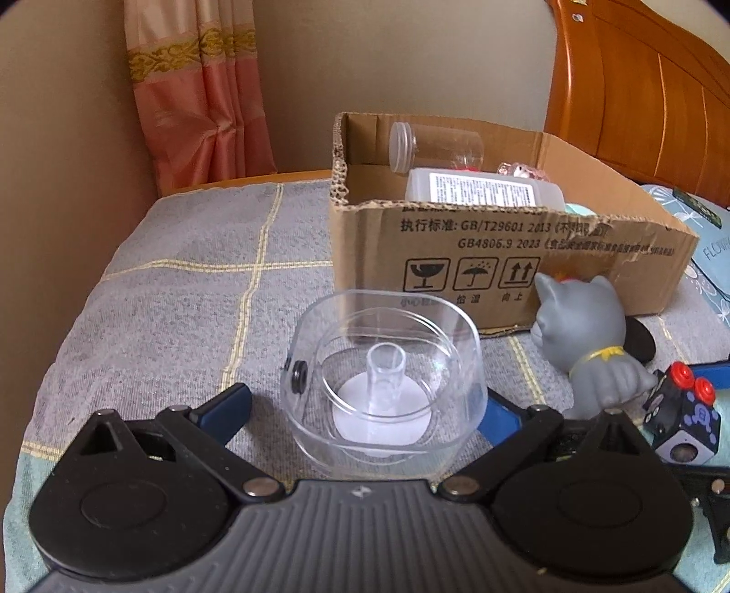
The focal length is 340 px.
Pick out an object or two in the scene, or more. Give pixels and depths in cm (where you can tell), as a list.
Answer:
- blanket [183,292]: 20.0 cm
- clear plastic container [386,381]

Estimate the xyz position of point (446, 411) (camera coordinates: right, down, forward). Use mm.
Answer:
(33, 41, 127)

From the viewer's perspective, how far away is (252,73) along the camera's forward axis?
52.3cm

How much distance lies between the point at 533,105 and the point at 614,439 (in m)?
0.972

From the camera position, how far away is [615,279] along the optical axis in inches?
6.30

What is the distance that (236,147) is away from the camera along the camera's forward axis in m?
0.551

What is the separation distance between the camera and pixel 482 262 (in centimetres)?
14.5

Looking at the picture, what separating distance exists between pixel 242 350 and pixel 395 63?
812mm

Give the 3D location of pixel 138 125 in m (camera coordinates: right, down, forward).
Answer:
(-0.418, -0.339, 0.465)

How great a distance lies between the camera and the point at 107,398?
0.136 meters

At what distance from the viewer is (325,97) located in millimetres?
731

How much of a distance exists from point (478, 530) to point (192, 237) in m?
0.274

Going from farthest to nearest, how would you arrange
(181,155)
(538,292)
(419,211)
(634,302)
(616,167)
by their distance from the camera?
(616,167)
(181,155)
(634,302)
(538,292)
(419,211)

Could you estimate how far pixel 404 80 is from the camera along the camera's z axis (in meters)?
0.708

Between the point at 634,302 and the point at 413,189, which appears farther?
the point at 634,302

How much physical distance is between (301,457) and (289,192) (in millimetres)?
258

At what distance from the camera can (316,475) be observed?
0.123 m

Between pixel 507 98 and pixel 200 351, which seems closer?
pixel 200 351
